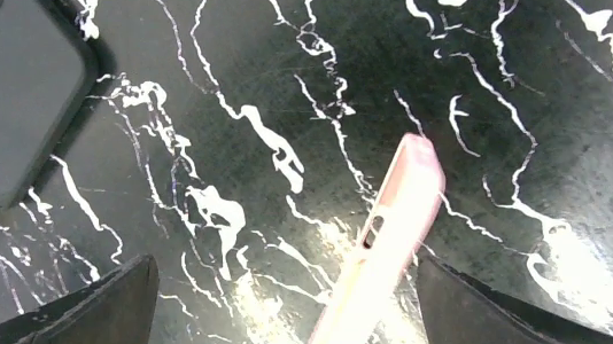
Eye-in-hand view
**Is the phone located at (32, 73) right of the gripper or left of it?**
left

